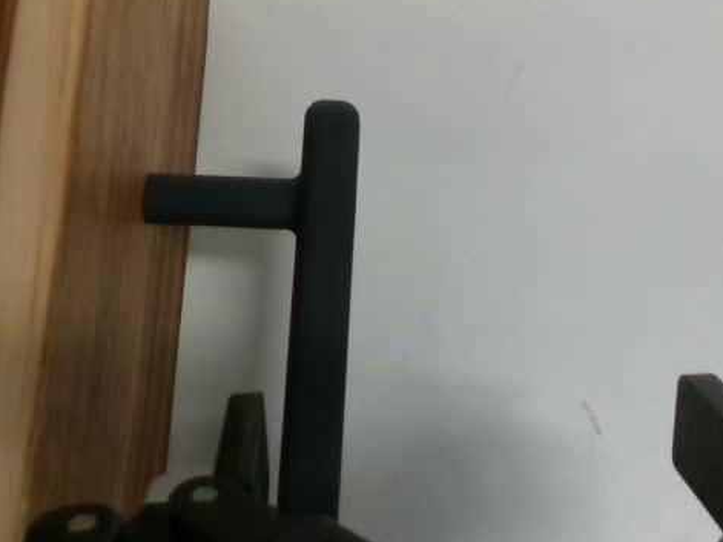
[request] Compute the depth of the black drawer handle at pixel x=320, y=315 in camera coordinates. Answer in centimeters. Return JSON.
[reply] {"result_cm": 22.6}
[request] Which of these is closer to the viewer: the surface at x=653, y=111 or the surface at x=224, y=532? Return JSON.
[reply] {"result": "surface at x=224, y=532"}
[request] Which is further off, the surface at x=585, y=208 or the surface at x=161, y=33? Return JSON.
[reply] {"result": "surface at x=585, y=208"}
